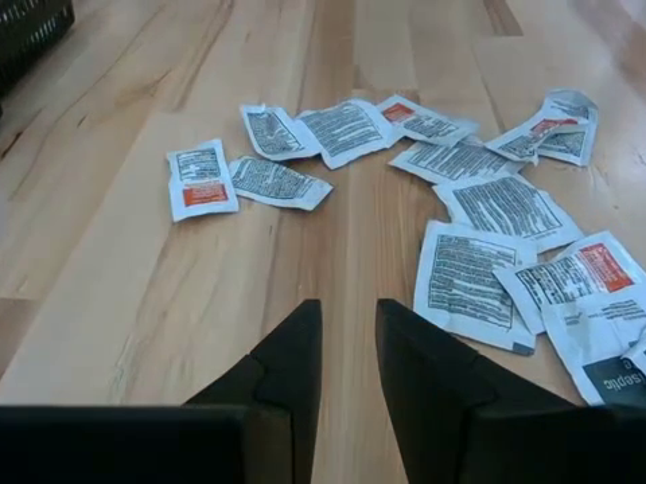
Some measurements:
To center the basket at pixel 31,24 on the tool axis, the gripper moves 221 millimeters to the left and 101 millimeters up.
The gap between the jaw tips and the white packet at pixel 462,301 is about 85 millimeters.
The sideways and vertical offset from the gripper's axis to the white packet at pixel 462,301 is 51 millimeters to the right and 27 millimeters down.
